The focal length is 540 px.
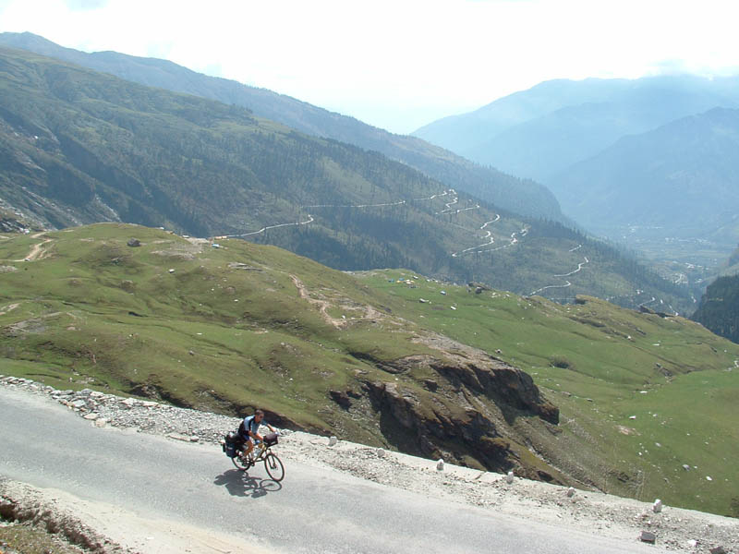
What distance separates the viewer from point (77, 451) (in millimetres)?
30000

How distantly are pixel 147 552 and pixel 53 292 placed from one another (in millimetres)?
69146

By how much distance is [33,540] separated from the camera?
2089 centimetres

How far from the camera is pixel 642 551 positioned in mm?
27266

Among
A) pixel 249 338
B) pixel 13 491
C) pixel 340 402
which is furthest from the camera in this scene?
pixel 249 338

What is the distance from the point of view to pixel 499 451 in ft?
204

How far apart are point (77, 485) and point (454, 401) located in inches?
1876

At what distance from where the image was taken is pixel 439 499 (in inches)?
1182

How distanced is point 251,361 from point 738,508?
221 ft

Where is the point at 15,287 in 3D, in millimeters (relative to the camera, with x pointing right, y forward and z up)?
(-51564, 79188, -1546)

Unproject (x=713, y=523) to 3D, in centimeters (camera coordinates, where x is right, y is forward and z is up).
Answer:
(1983, 3136, -1424)

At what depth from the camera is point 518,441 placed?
68250 mm

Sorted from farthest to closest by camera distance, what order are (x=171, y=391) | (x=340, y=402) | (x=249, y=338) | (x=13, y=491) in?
(x=249, y=338) → (x=340, y=402) → (x=171, y=391) → (x=13, y=491)

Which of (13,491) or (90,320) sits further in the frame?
(90,320)

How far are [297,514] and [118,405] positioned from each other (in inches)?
670

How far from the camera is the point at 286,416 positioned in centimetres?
5191

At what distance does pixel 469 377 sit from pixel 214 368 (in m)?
33.5

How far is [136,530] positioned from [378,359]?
5233cm

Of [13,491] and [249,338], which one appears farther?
[249,338]

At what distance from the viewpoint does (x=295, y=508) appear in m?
26.7

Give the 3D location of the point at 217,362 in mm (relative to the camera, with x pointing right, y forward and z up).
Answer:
(-16977, 60781, -9546)

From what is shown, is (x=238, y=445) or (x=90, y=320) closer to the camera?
(x=238, y=445)

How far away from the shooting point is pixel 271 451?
29438 millimetres
